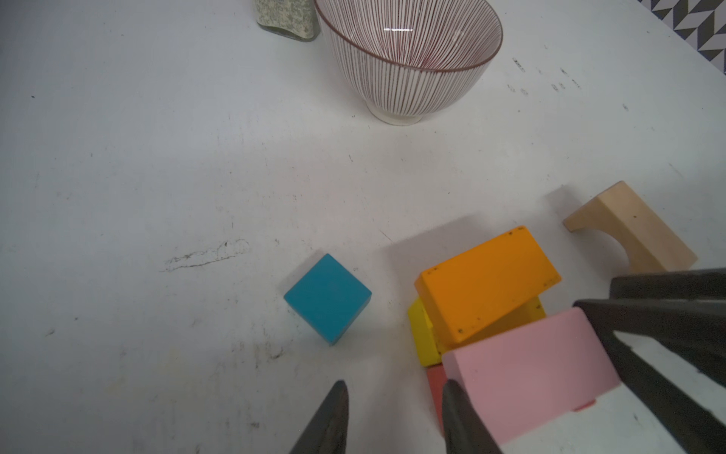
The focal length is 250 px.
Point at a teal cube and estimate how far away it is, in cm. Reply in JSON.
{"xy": [328, 299], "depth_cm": 12.0}
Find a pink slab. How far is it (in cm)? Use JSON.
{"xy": [530, 369], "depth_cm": 9.3}
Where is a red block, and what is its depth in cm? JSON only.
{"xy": [436, 387], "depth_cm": 11.8}
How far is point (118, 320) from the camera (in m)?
0.115
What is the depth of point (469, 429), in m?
0.069
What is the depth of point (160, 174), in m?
0.147
